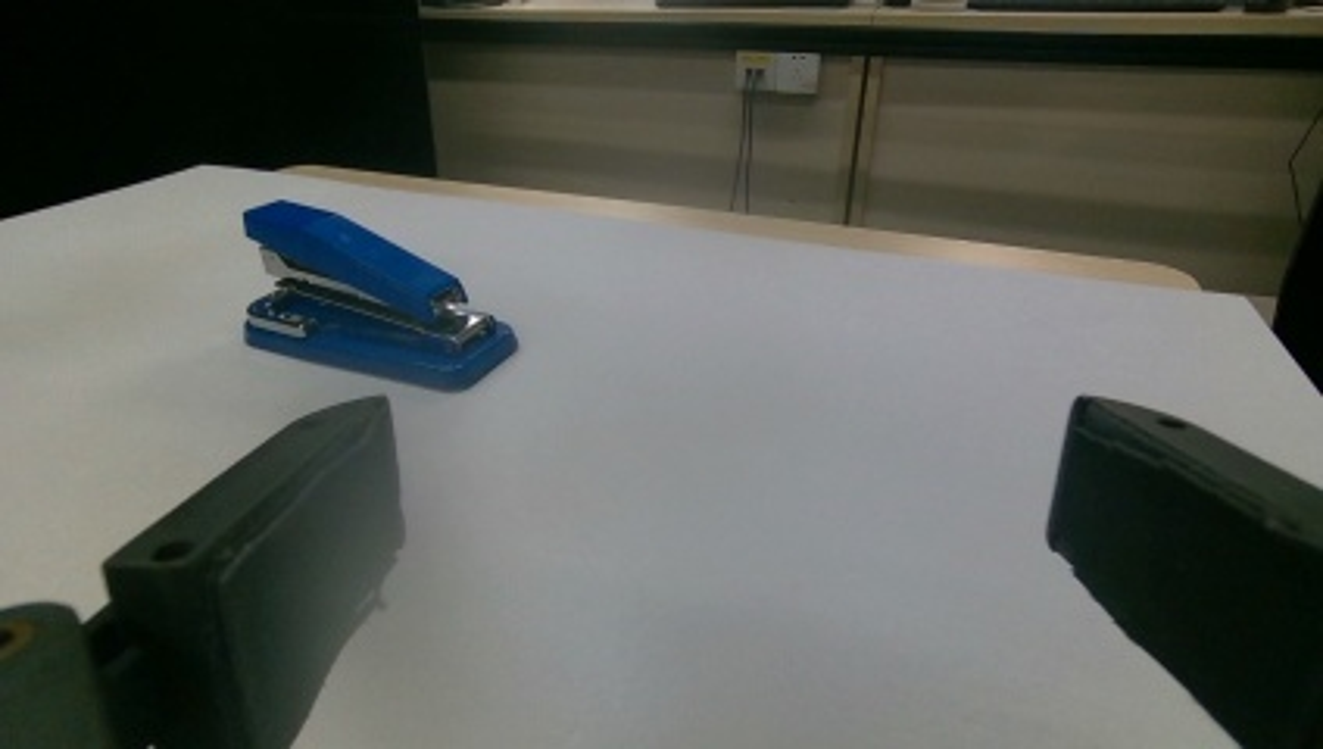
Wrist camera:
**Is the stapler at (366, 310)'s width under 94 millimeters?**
yes

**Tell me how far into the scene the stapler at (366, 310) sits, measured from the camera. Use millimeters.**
306 millimeters

